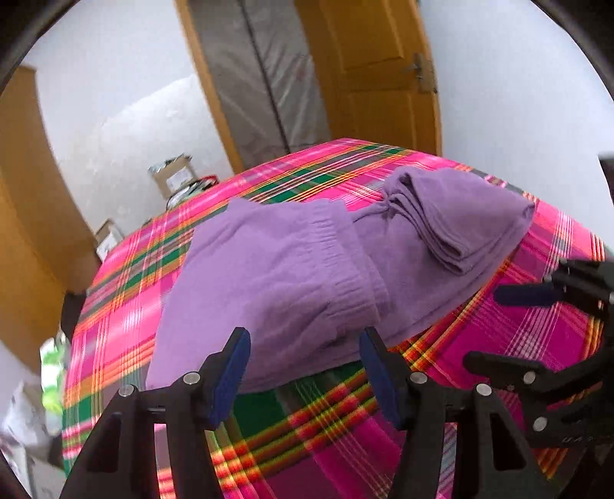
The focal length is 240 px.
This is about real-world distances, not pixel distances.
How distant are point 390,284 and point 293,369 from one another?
0.10 m

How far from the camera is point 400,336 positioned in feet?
0.47

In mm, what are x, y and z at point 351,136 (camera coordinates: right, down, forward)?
(317, -903, 1396)

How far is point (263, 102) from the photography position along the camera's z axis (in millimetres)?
1298

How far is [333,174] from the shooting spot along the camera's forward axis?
1.325 feet

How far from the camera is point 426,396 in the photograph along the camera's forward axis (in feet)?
0.20

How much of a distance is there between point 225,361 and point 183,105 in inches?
53.57

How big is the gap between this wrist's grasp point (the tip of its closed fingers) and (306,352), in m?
0.01

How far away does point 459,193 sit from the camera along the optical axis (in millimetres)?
213

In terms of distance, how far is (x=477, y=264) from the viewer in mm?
159

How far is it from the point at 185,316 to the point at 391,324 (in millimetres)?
167

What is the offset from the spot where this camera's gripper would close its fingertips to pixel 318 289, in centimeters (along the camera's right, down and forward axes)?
(0.9, -2.2, 2.2)

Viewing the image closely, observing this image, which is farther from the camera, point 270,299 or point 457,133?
point 457,133

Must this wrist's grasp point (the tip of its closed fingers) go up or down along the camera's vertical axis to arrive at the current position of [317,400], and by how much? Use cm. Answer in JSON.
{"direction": "down", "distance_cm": 5.0}

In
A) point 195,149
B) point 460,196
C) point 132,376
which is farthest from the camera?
point 195,149

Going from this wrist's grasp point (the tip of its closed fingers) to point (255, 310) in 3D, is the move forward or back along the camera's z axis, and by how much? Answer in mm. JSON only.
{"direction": "forward", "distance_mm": 28}

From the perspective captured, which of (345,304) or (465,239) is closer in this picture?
(345,304)

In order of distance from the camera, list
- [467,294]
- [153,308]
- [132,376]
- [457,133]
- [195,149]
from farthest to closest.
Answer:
[195,149], [457,133], [153,308], [132,376], [467,294]

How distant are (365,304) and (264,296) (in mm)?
71

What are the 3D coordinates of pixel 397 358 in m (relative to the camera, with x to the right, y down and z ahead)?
(0.037, 0.035, 0.084)

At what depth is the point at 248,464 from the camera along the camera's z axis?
0.358 ft

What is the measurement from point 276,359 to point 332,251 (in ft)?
0.31

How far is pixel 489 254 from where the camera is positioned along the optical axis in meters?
0.16

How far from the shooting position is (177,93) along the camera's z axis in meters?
0.84

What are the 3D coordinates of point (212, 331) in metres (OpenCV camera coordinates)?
(-0.069, 0.046, 0.163)

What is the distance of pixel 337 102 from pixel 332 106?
0.310 feet

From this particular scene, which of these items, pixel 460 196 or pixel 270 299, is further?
pixel 460 196
